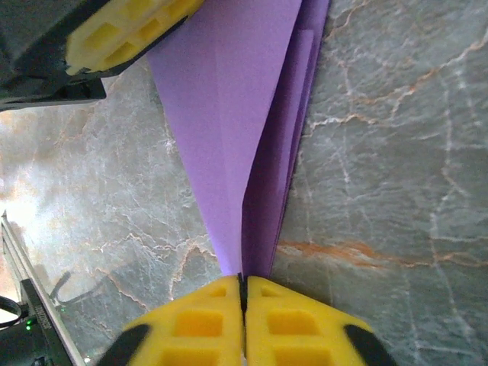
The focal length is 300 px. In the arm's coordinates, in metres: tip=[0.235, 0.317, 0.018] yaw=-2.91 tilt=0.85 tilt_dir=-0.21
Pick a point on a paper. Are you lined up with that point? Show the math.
Paper: pixel (217, 68)
Spot straight below the gripper: (254, 289)
Gap right in the image ~ -0.013 m
Gap up in the image ~ 0.070 m
Image right, in the arm's axes = (cos(yaw), sin(yaw)) = (cos(-2.91), sin(-2.91)) = (-0.973, -0.230)
Image up, in the arm's axes = (-sin(yaw), cos(yaw)) = (0.230, -0.973)
Move = gap right * image right + gap up * image up = -0.013 * (-0.973, -0.230) + 0.070 * (0.230, -0.973) = (0.029, -0.065) m
New position = tip + move = (0.235, 0.317) + (0.029, -0.065) = (0.264, 0.252) m
Length of the move = sqrt(0.029**2 + (-0.065)**2) = 0.071 m
Lined up (within 0.02 m)? 0.071 >= 0.02, so no
